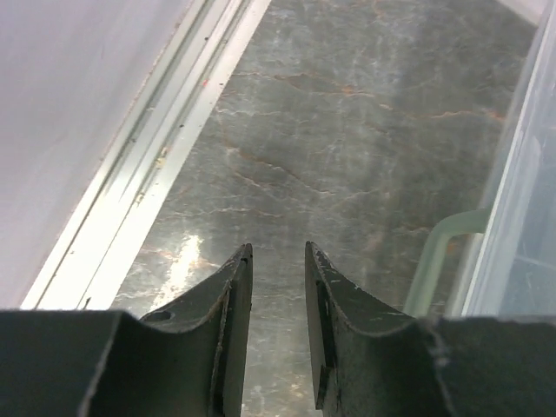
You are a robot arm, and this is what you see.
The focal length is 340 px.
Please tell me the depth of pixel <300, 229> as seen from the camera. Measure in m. 0.309 metres or so.
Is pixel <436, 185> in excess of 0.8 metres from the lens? No.
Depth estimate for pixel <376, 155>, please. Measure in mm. Its depth is about 326 millimetres.
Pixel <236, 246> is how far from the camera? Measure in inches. Pixel <236, 246> sits about 11.7 inches away.
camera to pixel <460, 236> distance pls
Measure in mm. About 338 millimetres from the camera.
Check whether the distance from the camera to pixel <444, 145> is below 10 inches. No.
